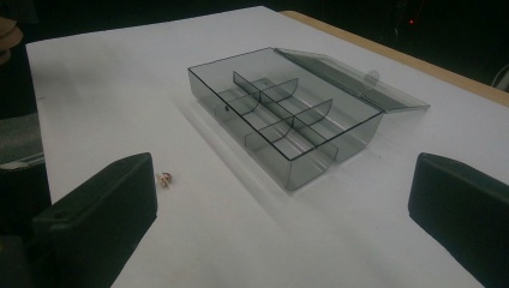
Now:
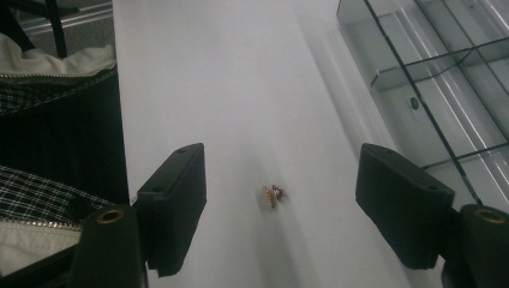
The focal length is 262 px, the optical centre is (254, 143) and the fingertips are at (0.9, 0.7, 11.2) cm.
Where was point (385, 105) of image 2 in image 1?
[230, 128]
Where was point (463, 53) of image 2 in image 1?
[257, 94]
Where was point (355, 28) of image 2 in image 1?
[206, 99]
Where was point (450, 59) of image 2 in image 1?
[253, 98]
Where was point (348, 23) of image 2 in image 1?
[202, 97]
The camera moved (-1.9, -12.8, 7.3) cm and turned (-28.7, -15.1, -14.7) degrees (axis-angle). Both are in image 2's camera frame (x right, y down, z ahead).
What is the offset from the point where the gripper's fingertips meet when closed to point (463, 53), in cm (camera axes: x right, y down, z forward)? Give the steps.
Match in image 1: (257, 94)
Lens distortion: small
With the camera's turn undone = (257, 94) rotated by (28.7, 15.1, 14.7) degrees = (377, -64)
Parallax in y = -64 - 53 = -117 px
Pixels from centre = -64 - 143 = -207 px
Depth = (focal length * move down - pixels from centre * move ahead) / parallax = (262 * (-12.8) - (-207) * 7.3) / (-117) = (-3353.6 - (-1511.1)) / (-117) = -1842.5 / (-117) = 15.7 cm
Right of the camera ~ 12.7 cm
Down from the camera ~ -5.5 cm
From the fingertips = (right, down, depth) - fingertips = (12.7, -5.5, 15.7) - (0.9, 0.7, 11.2) = (11.8, -6.2, 4.5) cm
Would the fingertips close on that exact spot? no
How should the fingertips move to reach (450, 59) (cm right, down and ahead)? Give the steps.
Match in image 1: (253, 98)
Lens distortion: small
With the camera's turn undone = (253, 98) rotated by (28.7, 15.1, 14.7) degrees = (370, -58)
Parallax in y = -58 - 59 = -117 px
Pixels from centre = -58 - 143 = -201 px
Depth = (focal length * move down - pixels from centre * move ahead) / parallax = (262 * (-12.8) - (-201) * 7.3) / (-117) = (-3353.6 - (-1467.3)) / (-117) = -1886.3 / (-117) = 16.1 cm
Right of the camera ~ 12.2 cm
Down from the camera ~ -5.3 cm
From the fingertips = (right, down, depth) - fingertips = (12.2, -5.3, 16.1) - (0.9, 0.7, 11.2) = (11.3, -6.0, 4.9) cm
Would the fingertips close on that exact spot? no
